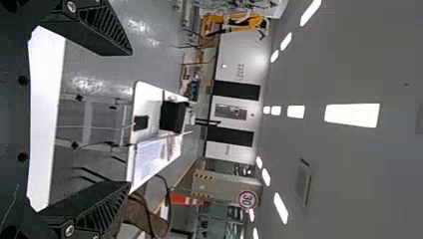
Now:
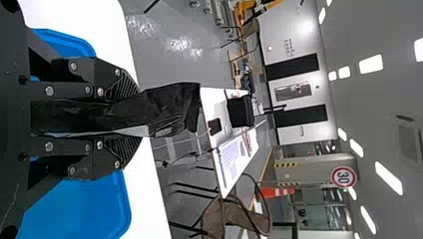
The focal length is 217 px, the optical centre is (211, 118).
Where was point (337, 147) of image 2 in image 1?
[252, 173]
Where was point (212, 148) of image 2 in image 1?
[131, 144]
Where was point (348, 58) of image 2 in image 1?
[282, 100]
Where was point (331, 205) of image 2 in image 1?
[232, 222]
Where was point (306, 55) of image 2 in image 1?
[252, 84]
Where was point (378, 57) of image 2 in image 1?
[302, 107]
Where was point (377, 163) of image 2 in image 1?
[276, 194]
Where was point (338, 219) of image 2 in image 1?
[234, 236]
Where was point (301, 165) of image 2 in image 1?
[217, 181]
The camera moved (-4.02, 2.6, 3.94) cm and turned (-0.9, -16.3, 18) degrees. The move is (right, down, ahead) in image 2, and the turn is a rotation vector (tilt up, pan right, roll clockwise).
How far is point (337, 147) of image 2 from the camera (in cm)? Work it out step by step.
Match in image 1: (252, 173)
Lens distortion: small
With the camera's turn undone = (252, 173) rotated by (0.9, 16.3, -18) degrees = (337, 148)
Disparity in y = 148 - 147 = 1 px, too small to triangulate
Estimated depth ~ 825.0 cm
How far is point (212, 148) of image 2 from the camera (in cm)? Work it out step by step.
Match in image 1: (131, 144)
Lens distortion: small
With the camera's turn undone = (131, 144) rotated by (0.9, 16.3, -18) degrees = (206, 152)
Disparity in x = 206 - 212 = -6 px, too small to triangulate
Estimated depth ~ 109.4 cm
